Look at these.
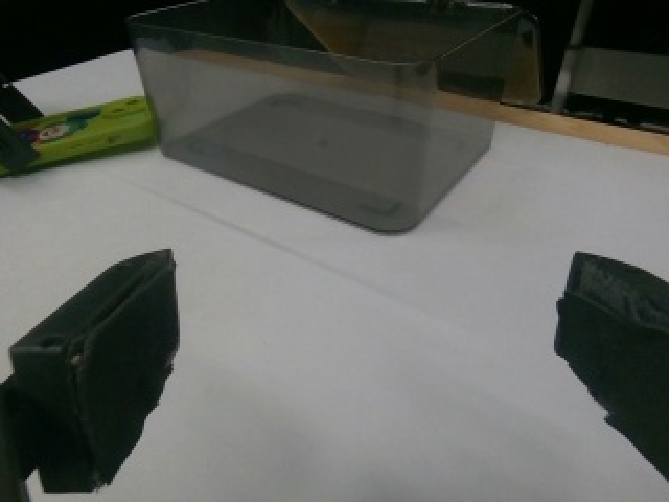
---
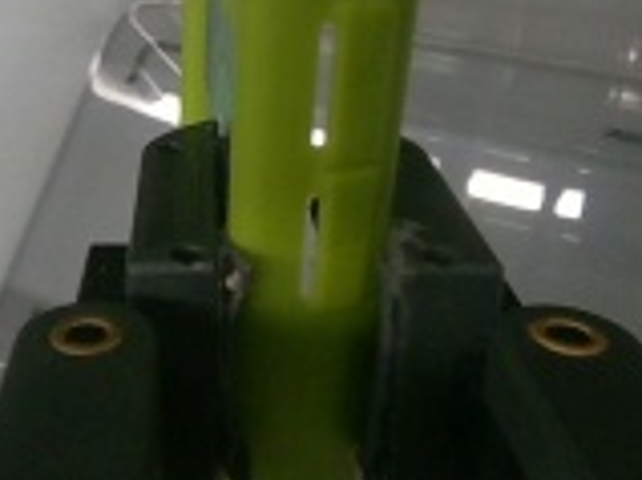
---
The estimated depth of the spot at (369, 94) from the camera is 75 millimetres.
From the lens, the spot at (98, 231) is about 309 millimetres away.
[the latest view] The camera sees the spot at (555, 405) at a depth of 67 millimetres.
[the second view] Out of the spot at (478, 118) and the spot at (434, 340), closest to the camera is the spot at (434, 340).
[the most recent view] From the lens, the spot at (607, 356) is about 74 millimetres away.
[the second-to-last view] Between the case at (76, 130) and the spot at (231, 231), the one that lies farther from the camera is the case at (76, 130).
